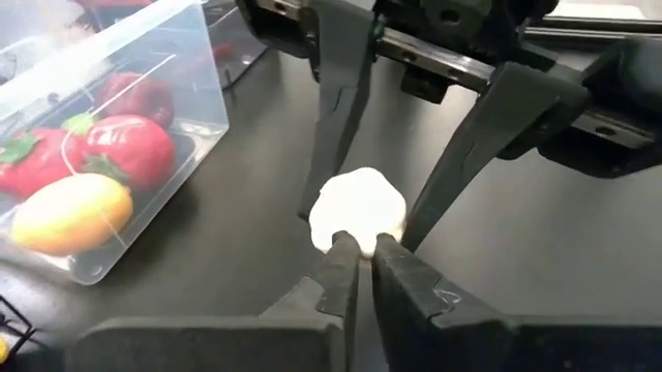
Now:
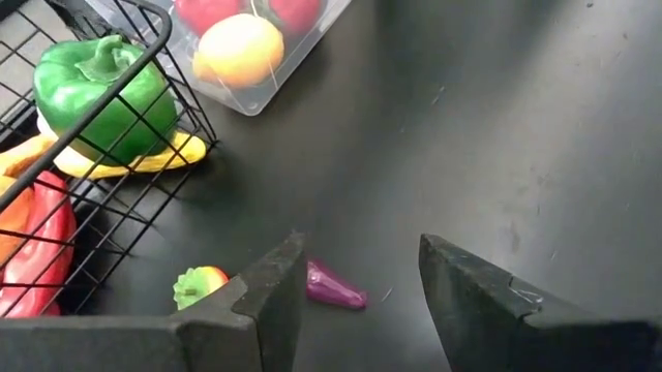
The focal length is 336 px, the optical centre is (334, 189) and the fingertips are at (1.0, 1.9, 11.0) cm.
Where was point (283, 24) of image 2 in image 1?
[129, 177]
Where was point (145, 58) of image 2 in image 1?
out of view
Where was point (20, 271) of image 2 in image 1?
out of view
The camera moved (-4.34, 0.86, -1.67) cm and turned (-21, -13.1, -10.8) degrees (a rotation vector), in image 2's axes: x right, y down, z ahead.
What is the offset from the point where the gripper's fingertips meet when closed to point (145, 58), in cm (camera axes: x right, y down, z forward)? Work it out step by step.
Same point in image 1: out of view, so can't triangulate
Depth by eye ≈ 17.4 cm
Right of the camera ≈ -9.9 cm
Down from the camera ≈ -6.9 cm
Offset = (right, down, depth) − fingertips = (-9.9, -6.9, 17.4) − (1.0, 1.9, 11.0) = (-10.9, -8.8, 6.4) cm
If I closed now, would that point be between the fingertips? no
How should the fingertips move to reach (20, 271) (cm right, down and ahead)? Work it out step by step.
Same point in image 1: out of view, so can't triangulate
Depth by eye ≈ 22.9 cm
Right of the camera ≈ -21.7 cm
Down from the camera ≈ 5.7 cm
Offset = (right, down, depth) − fingertips = (-21.7, 5.7, 22.9) − (1.0, 1.9, 11.0) = (-22.7, 3.8, 11.9) cm
If I closed now, would that point be between the fingertips? no
